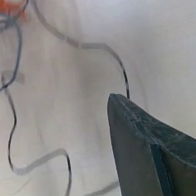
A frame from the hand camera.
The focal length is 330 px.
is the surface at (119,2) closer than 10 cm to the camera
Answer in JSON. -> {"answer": false}
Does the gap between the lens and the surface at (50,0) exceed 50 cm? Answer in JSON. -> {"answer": false}
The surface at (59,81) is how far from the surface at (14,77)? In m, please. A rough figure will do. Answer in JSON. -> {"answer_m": 0.04}
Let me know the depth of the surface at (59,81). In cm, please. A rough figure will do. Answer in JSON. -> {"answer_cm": 25}
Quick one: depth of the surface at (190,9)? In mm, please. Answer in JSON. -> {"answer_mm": 219}
